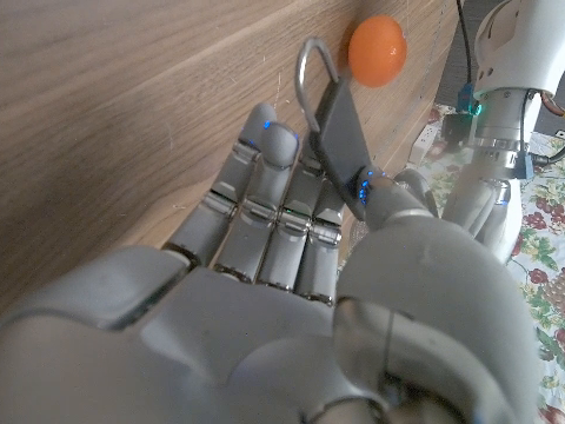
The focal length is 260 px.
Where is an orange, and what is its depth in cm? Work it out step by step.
Position in the image: (377, 50)
Edge pixels: (347, 51), (406, 51)
Apparent size = 406 - 347 = 59 px
Actual size ≈ 6.9 cm
Distance = focal length × actual size / apparent size = 260 × 6.9 / 59 = 30.4 cm
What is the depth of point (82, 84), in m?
0.14
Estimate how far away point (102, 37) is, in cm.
14.2
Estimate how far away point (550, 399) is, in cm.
54.9
